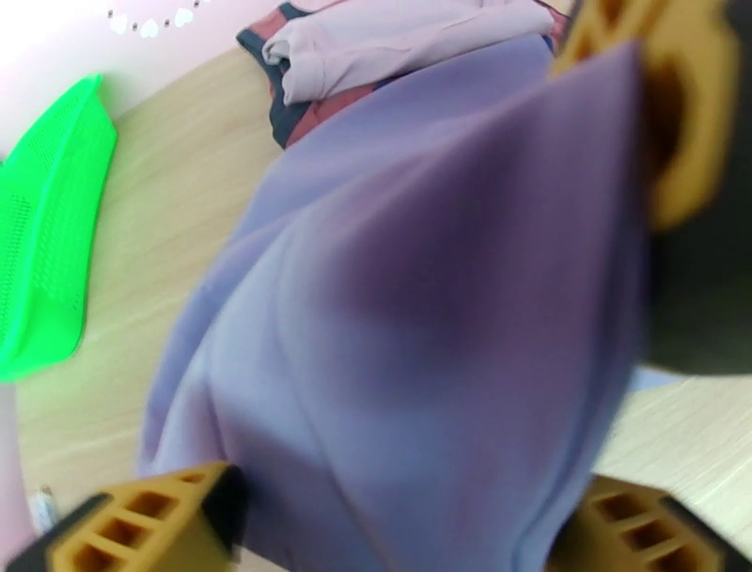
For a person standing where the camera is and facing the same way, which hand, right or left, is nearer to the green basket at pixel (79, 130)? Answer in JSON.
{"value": "left"}

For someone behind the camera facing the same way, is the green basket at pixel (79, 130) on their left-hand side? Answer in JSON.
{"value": "yes"}

